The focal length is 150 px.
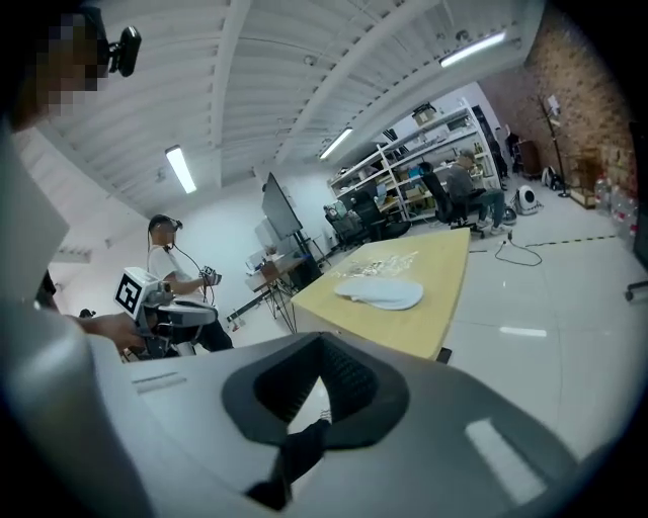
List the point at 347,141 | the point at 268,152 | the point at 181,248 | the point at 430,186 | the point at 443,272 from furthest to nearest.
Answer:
the point at 347,141 → the point at 268,152 → the point at 181,248 → the point at 430,186 → the point at 443,272

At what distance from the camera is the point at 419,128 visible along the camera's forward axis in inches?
79.85

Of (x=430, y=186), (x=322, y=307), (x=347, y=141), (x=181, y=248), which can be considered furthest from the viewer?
(x=347, y=141)

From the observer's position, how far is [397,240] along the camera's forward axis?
0.763 metres

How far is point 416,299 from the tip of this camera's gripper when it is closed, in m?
0.313

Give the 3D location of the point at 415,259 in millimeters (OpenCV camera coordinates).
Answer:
(336, 15, 504)

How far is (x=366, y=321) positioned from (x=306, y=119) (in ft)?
10.107

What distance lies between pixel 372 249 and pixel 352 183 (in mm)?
4103

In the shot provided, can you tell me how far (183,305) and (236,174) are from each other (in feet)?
12.470

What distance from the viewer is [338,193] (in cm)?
432.6

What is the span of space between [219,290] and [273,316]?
4.557 ft

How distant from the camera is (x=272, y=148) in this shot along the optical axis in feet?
9.248

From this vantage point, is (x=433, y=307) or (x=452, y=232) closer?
(x=433, y=307)

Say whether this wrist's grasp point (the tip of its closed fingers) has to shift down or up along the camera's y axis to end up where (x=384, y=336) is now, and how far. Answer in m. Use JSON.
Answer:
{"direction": "down", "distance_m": 0.117}

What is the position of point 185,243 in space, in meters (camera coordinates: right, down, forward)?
(-2.632, -0.231, 2.340)

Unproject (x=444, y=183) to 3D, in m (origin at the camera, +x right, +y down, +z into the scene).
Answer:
(2.055, -1.210, 2.021)

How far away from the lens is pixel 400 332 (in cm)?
27.3

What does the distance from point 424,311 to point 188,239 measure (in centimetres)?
353.6

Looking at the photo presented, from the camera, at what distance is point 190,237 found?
2404 mm

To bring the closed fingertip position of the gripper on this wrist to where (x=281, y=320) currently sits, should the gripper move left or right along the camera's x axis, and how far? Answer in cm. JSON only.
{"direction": "left", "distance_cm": 57.2}

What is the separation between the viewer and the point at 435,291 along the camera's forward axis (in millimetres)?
317

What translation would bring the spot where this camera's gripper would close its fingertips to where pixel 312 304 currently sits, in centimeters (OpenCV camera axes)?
(-3.3, 13.1, 45.3)

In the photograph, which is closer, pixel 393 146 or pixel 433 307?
pixel 433 307

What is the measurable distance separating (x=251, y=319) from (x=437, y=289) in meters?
2.843

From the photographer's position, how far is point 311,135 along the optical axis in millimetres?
2829

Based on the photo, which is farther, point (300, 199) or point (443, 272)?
point (300, 199)

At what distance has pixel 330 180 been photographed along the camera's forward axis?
166.13 inches
